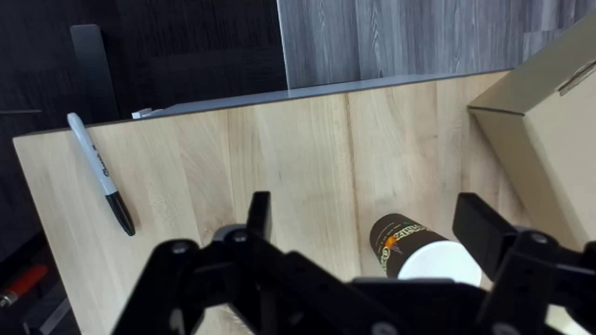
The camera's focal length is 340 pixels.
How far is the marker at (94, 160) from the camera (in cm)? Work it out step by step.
True size ≈ 13.6 cm
Edges: (71, 113), (132, 235)
Size in pixels = √((132 - 71)² + (235 - 113)²) = 136 px
Depth = focal length · true size / size in pixels = 340 · 13.6 / 136 = 34.0 cm
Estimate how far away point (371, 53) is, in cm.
126.6
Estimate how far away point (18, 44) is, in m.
1.060
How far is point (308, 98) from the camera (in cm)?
37.5
